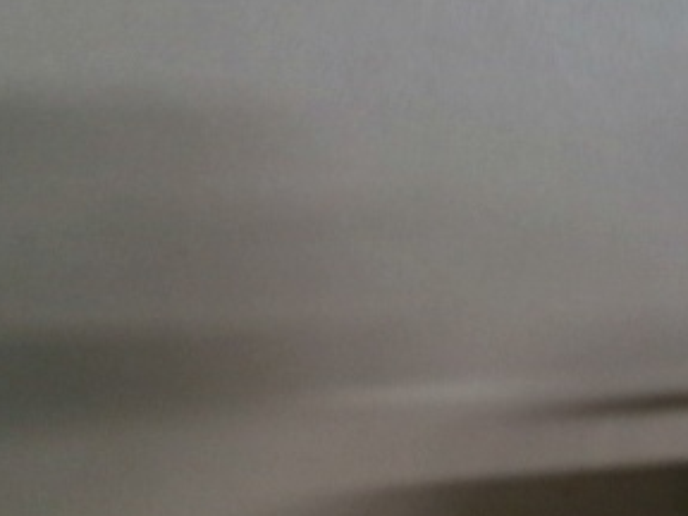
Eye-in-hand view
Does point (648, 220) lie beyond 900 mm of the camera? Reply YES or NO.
NO.
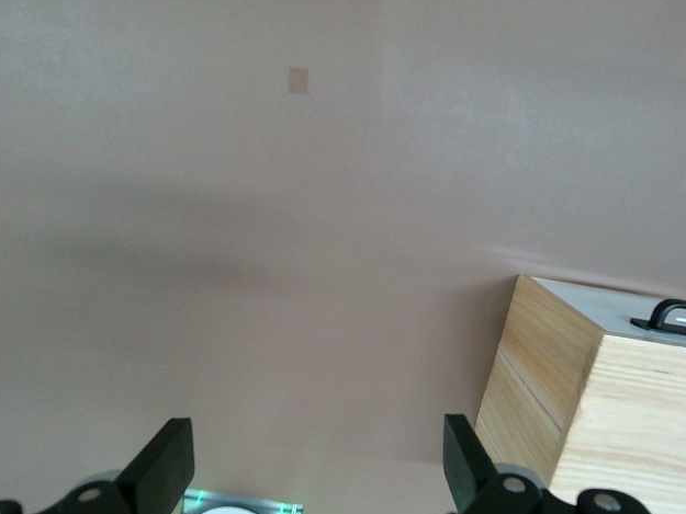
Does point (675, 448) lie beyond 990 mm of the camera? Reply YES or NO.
NO.
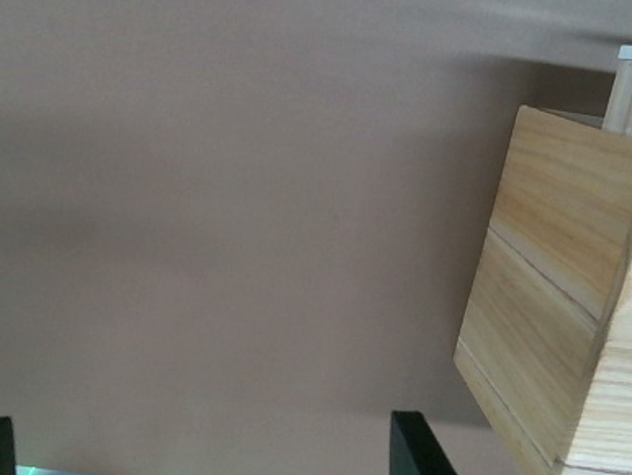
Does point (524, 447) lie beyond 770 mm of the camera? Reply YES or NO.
NO.
